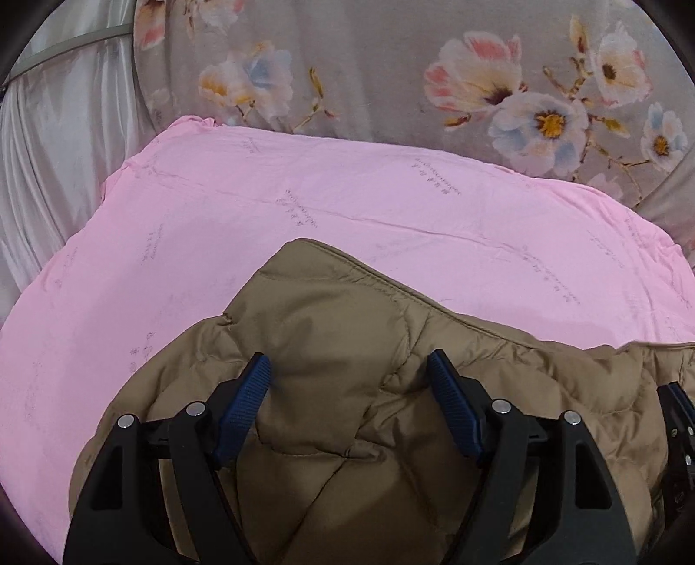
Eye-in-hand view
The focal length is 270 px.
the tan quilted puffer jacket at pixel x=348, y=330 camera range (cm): 11.5
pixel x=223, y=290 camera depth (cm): 24.7
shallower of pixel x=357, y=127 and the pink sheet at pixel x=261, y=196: pink sheet at pixel x=261, y=196
